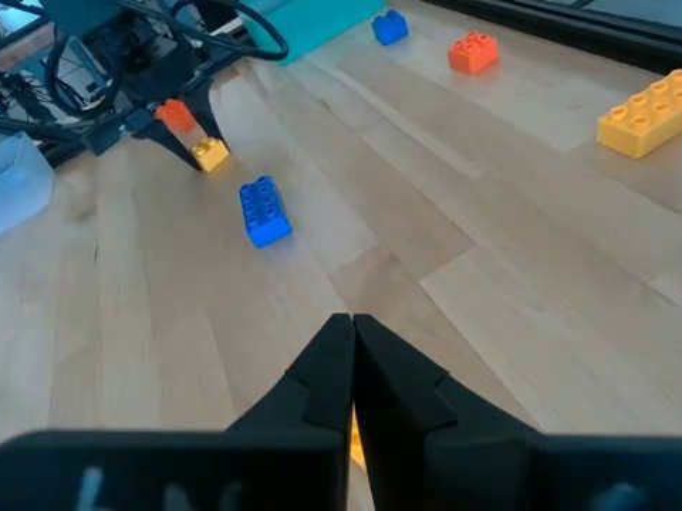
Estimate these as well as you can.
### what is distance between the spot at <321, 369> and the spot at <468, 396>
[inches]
0.9 inches

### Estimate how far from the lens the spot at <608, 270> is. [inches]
10.7 inches

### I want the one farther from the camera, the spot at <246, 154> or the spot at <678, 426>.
The spot at <246, 154>

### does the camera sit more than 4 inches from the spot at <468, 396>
No

